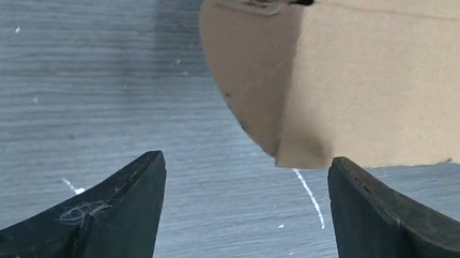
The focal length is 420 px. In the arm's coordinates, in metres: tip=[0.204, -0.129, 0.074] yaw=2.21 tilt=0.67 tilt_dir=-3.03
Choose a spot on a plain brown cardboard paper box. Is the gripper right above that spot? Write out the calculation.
Plain brown cardboard paper box: at (439, 47)
Going straight down, the gripper lands at: (195, 106)
Gap right in the image ≈ 0.075 m
Gap up in the image ≈ 0.038 m
Image right, in the arm's axes = (cos(yaw), sin(yaw)) = (cos(2.21), sin(2.21)) = (-0.597, 0.803)
Image up, in the arm's axes = (-sin(yaw), cos(yaw)) = (-0.803, -0.597)
Move = gap right · image right + gap up · image up = 0.075 · (-0.597, 0.803) + 0.038 · (-0.803, -0.597) = (-0.075, 0.038) m
New position = tip + move = (0.204, -0.129) + (-0.075, 0.038) = (0.129, -0.091) m
Distance to move = √((-0.075)² + 0.038²) = 0.084 m
Lined up (within 0.02 m)? 0.084 ≥ 0.02, so no
